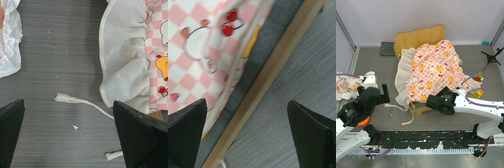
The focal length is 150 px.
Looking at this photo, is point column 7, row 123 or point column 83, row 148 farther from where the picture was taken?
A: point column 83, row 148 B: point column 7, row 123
A: point column 83, row 148
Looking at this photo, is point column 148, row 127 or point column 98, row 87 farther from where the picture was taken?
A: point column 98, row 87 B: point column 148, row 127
A: point column 98, row 87
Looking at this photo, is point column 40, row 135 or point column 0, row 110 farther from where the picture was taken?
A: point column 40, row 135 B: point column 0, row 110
A: point column 40, row 135
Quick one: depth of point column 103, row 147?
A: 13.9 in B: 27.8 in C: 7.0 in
A: 13.9 in
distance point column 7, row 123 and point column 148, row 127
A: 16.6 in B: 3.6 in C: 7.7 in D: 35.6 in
B: 3.6 in
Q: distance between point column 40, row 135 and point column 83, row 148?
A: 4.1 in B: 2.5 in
A: 4.1 in
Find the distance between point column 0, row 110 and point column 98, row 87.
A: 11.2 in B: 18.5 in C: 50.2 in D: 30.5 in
A: 11.2 in
